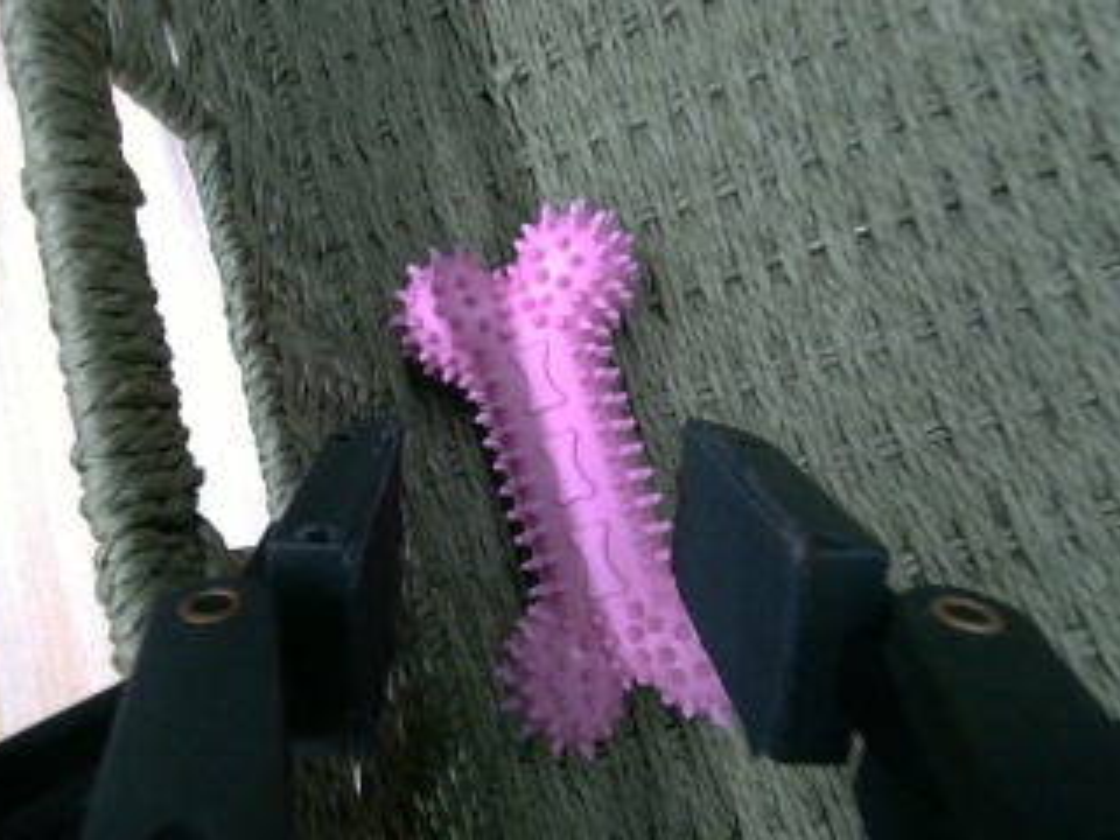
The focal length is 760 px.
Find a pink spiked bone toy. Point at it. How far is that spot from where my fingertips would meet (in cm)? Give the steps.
Where the fingertips would meet: at (524, 464), depth ≈ 11.2 cm
Pink spiked bone toy: at (509, 327), depth ≈ 16.9 cm
Forward = object depth - fingertip depth = 16.9 - 11.2 = 5.7 cm
Right of the fingertips ≈ 0.1 cm
Down from the fingertips ≈ -2.7 cm
Distance = sqrt(forward^2 + right^2 + down^2) = sqrt(5.7^2 + 0.1^2 + (-2.7)^2) = 6.3 cm
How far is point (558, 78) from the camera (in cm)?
20.5
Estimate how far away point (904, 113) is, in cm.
18.3
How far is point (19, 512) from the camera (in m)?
0.234
